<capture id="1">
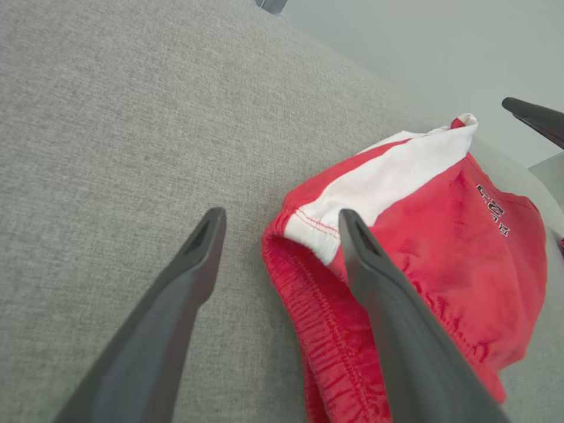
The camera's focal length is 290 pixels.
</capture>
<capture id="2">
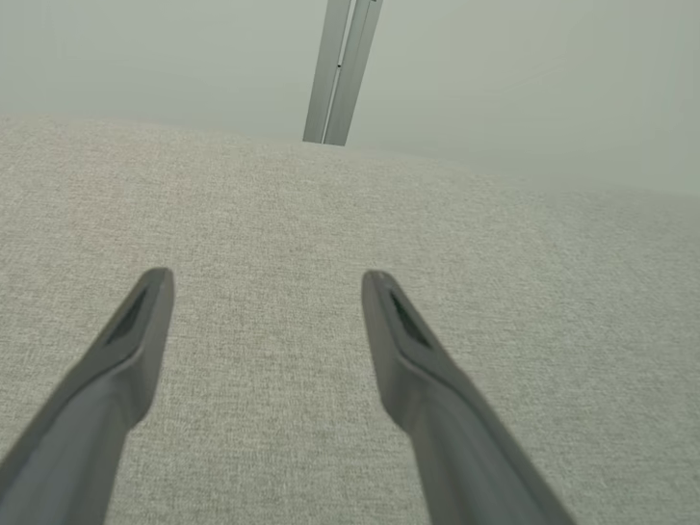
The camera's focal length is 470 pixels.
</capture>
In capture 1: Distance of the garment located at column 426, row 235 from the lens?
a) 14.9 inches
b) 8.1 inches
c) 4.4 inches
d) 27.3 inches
b
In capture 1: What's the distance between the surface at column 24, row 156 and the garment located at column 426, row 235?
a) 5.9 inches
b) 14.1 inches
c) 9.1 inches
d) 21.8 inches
c
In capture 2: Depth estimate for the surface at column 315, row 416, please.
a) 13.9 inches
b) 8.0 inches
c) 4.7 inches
b
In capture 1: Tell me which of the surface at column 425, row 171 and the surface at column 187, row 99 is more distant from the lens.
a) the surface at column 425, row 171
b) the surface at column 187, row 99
a
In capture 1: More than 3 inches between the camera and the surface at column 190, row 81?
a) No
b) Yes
b
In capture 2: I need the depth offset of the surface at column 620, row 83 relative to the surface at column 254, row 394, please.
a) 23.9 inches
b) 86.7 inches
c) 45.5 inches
a
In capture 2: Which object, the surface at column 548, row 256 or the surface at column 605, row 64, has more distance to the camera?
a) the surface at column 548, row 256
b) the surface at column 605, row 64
b
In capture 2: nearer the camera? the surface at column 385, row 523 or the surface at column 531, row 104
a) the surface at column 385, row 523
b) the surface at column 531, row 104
a
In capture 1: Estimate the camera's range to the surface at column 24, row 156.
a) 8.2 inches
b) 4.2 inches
b
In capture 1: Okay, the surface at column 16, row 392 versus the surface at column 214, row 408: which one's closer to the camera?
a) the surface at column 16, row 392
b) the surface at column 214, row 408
a
